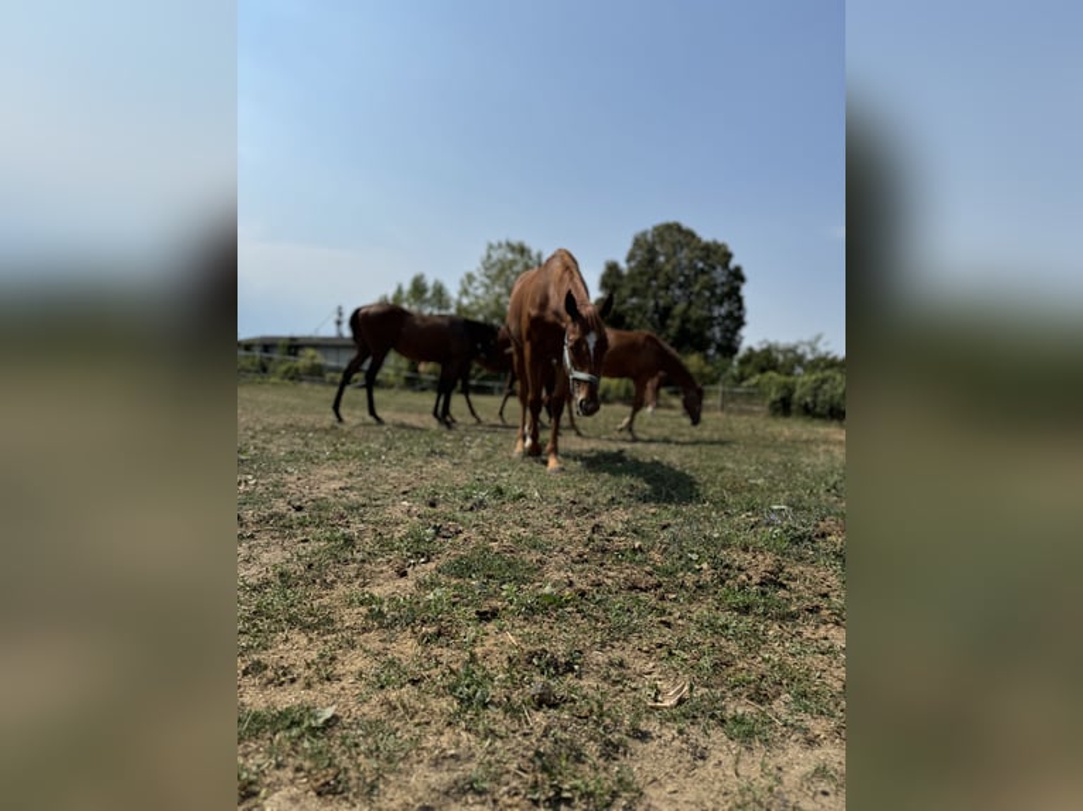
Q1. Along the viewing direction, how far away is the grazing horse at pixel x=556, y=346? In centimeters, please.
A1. It's about 451.6 cm away.

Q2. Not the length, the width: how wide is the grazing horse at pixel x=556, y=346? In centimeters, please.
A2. Somewhere near 61.5 cm.

